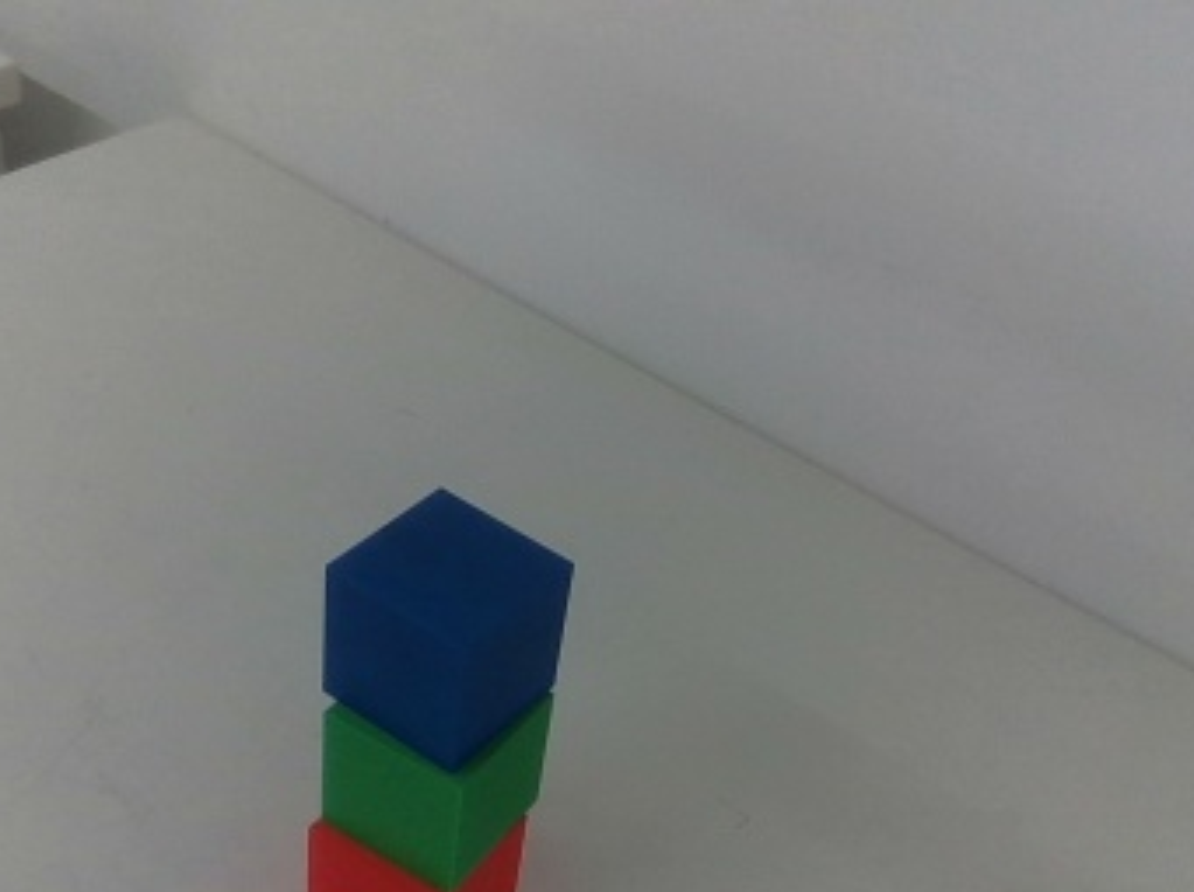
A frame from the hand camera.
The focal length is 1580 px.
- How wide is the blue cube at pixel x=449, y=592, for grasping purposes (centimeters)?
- I'd put it at 7.3 cm.
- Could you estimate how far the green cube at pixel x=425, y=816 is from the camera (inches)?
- Estimated at 17.7 in.
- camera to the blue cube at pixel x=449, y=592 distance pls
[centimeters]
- Somewhere near 41.7 cm.
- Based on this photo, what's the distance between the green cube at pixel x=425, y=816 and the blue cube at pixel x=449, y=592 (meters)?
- Around 0.071 m, point to point.
